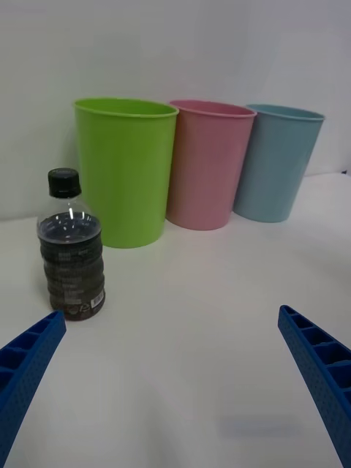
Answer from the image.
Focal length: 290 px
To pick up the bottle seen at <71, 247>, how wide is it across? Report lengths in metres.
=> 0.062 metres
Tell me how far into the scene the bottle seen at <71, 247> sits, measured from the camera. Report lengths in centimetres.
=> 30.0 centimetres
